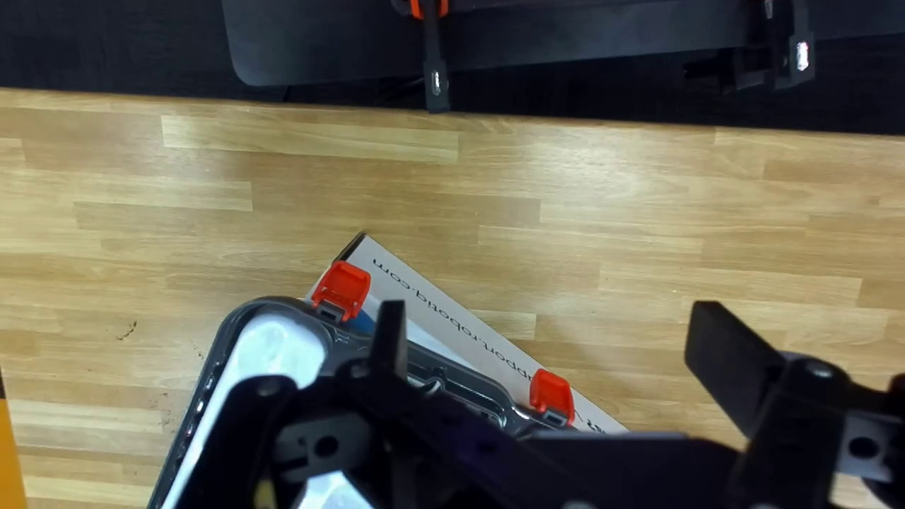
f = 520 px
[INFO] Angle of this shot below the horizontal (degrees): 74°
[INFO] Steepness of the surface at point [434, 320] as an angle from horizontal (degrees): 88°
